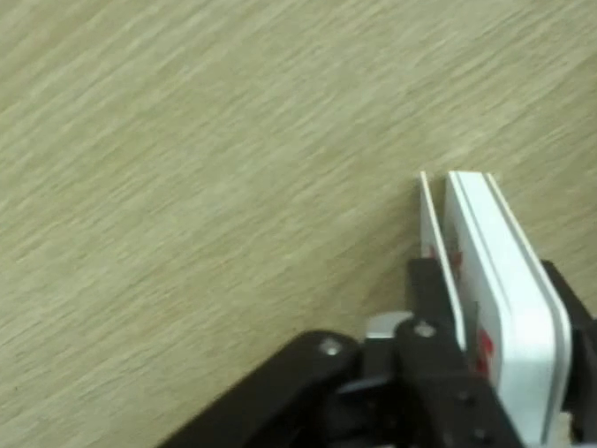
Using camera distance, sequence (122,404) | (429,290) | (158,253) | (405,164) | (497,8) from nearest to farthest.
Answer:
(429,290), (497,8), (405,164), (158,253), (122,404)

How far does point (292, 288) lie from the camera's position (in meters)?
0.232

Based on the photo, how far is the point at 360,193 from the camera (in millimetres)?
215

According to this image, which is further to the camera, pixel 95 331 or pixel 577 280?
pixel 95 331

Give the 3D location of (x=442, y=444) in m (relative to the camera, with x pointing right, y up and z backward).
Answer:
(0.020, -0.030, -0.086)

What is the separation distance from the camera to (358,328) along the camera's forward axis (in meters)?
0.237

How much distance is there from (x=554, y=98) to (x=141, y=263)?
5.87 inches

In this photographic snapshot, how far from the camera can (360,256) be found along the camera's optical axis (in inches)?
8.85

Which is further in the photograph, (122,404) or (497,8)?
(122,404)

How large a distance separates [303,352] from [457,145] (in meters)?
0.112

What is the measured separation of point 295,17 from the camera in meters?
0.194

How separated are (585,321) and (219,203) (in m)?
0.129

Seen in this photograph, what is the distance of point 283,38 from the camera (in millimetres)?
197

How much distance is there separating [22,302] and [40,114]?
0.072 m

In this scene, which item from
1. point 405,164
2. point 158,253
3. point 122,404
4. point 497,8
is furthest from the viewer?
point 122,404

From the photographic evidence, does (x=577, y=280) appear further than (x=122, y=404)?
No

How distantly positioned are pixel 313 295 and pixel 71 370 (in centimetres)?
9.8

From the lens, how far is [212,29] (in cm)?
19.8

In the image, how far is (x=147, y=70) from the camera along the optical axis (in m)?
0.205

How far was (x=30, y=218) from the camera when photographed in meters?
0.230

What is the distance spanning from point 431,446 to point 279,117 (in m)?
0.137

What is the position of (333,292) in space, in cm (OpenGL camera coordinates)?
(1.3, -2.4, -23.1)

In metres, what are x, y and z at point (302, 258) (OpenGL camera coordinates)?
(0.002, -0.012, -0.227)
